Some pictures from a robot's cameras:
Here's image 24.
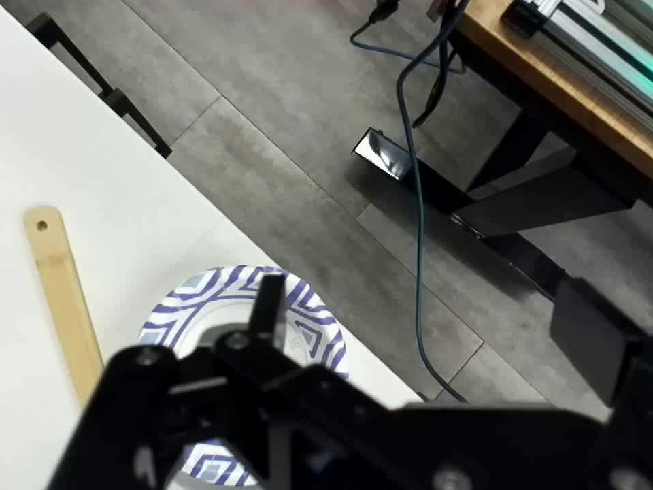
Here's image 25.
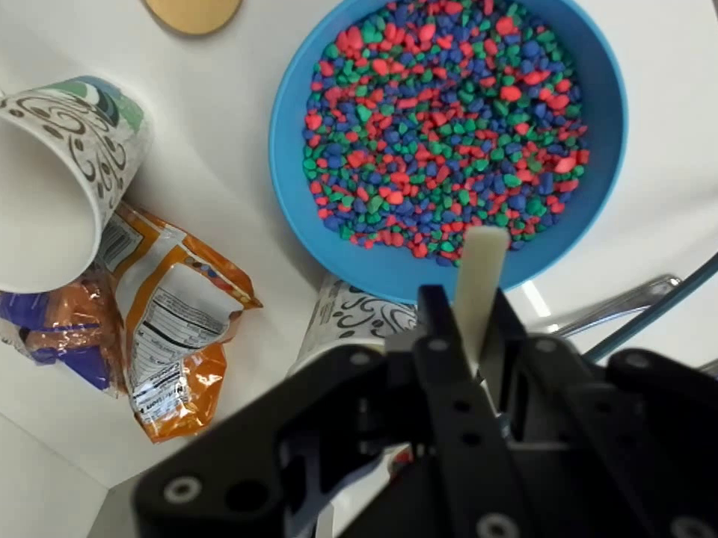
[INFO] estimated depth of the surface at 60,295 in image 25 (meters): 0.4
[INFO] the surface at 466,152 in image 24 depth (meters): 1.3
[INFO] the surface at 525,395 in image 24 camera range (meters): 1.3
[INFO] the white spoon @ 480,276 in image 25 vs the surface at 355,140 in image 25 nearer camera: white spoon @ 480,276 in image 25
